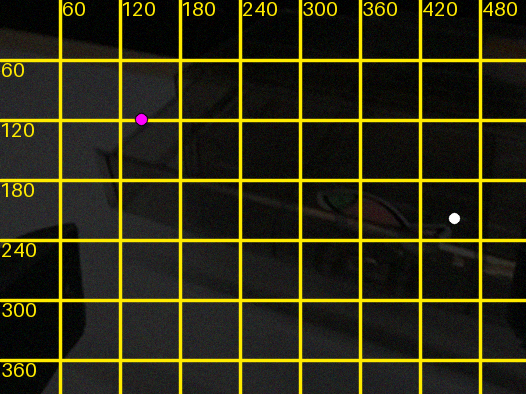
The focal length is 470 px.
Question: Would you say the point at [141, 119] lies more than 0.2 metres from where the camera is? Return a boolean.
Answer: True

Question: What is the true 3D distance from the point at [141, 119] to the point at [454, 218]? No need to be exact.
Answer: 0.30 metres.

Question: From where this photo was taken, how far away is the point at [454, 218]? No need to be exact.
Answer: 0.20 metres.

